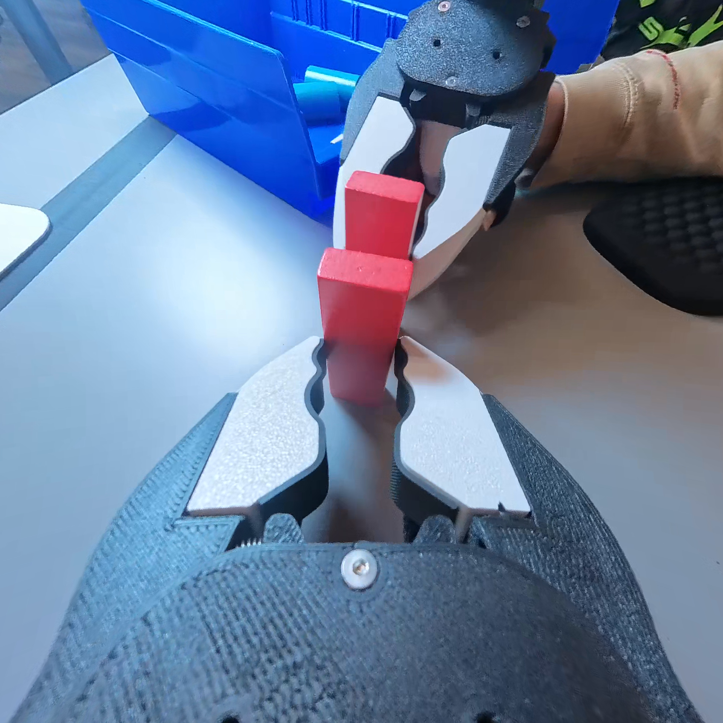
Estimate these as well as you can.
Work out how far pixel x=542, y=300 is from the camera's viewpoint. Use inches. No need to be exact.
~8 in
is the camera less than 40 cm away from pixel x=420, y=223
yes
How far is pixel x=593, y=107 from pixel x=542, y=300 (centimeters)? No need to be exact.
~14 cm
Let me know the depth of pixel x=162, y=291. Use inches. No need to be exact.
~8 in
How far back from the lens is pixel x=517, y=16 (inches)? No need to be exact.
~6 in
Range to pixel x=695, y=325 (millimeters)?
~207 mm
